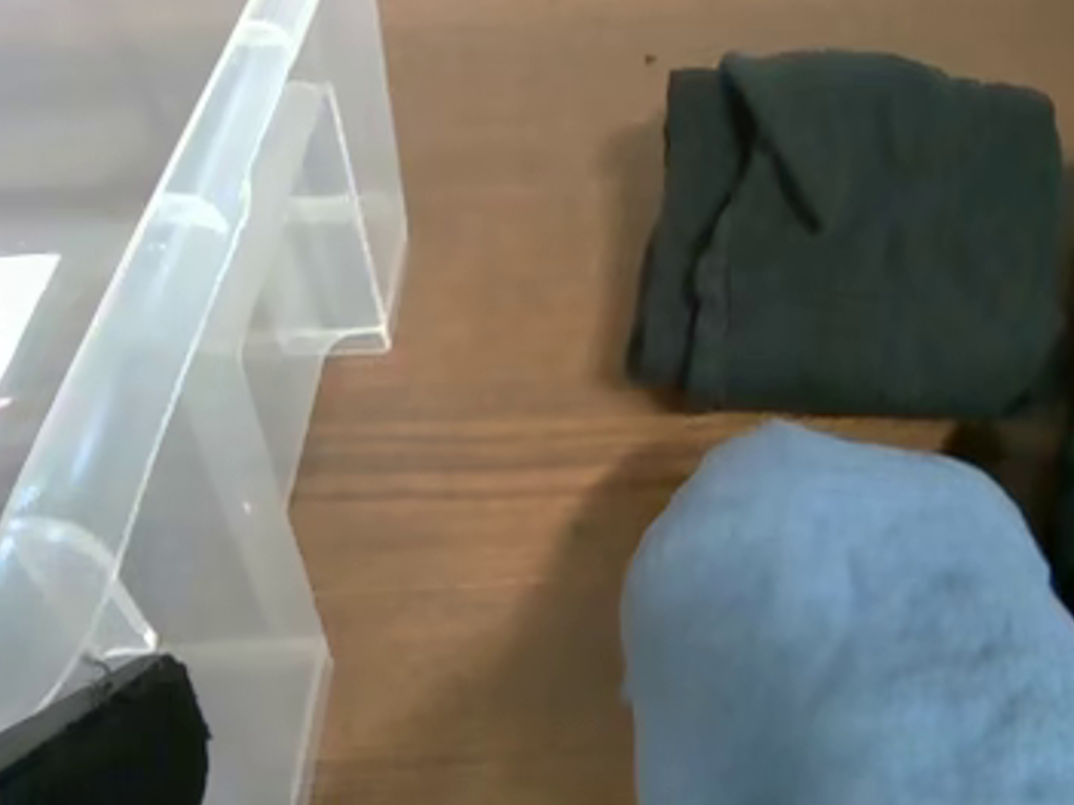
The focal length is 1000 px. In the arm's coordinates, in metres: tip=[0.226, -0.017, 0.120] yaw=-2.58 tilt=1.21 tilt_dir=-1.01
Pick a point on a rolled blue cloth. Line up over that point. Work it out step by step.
Rolled blue cloth: pixel (882, 674)
Going straight down, the gripper lands: below the picture
Offset right in the picture: about 0.035 m
Offset up in the picture: about 0.036 m
Picture right, in the arm's axes = (cos(yaw), sin(yaw)) = (cos(-2.58), sin(-2.58)) = (-0.846, -0.533)
Picture up, in the arm's axes = (-sin(yaw), cos(yaw)) = (0.533, -0.846)
Move = offset right * picture right + offset up * picture up = 0.035 * (-0.846, -0.533) + 0.036 * (0.533, -0.846) = (-0.010, -0.049) m
Target = tip + move = (0.226, -0.017) + (-0.010, -0.049) = (0.216, -0.066) m
Distance to move = sqrt((-0.010)^2 + (-0.049)^2) = 0.050 m
Lined up to begin with (within 0.02 m)? 0.050 >= 0.02, so no
